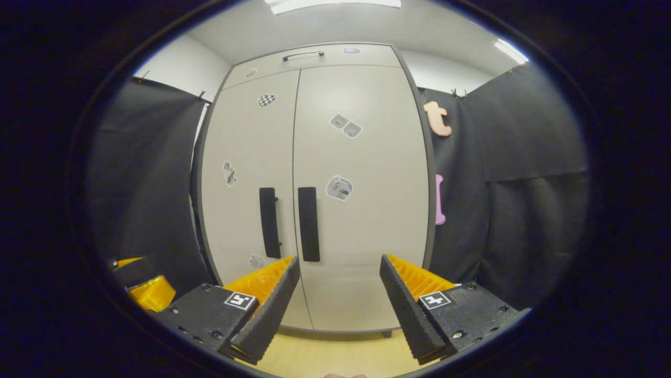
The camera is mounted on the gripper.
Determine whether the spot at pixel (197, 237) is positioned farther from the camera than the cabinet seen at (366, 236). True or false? True
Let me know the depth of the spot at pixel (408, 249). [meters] 0.290
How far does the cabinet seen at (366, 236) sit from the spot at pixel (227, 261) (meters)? 0.340
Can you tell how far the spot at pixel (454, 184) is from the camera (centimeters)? 77.1
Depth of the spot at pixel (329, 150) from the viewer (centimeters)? 29.7
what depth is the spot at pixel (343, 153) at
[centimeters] 29.5
